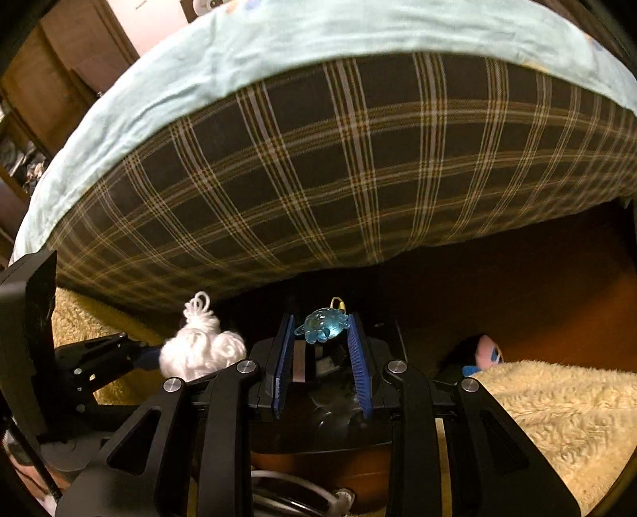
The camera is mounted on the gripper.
From the image, estimate how long the small blue turtle charm at pixel [323, 328] really is. (in centimetres) 2.5 cm.
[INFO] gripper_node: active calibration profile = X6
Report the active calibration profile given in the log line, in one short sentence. The active calibration profile is X6.
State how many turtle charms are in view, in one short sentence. There is one turtle charm in view.
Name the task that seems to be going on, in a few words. Picking up a small turtle charm.
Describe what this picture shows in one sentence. A black gripper holds a small translucent blue turtle charm near a bed with brown plaid fabric, with fluffy yellowish material on either side.
